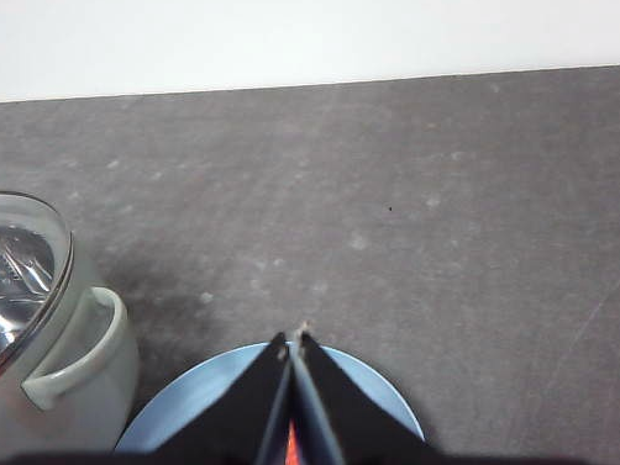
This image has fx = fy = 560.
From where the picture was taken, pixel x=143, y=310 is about 48.8 cm away.
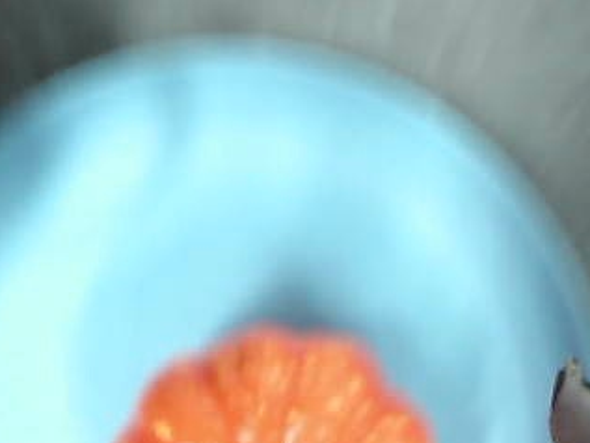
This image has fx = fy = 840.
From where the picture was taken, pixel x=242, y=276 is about 25.0 cm away.
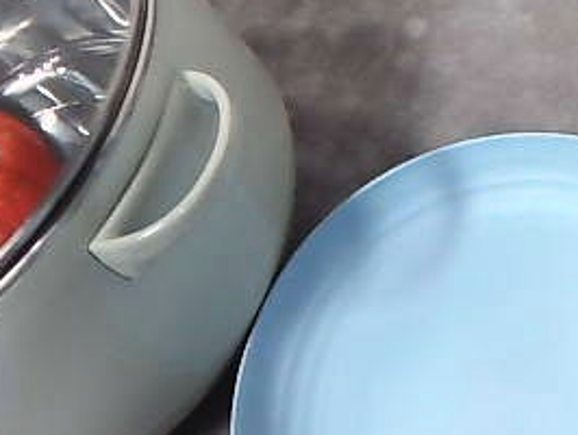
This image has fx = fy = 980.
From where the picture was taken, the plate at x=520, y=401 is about 35.8 cm away.
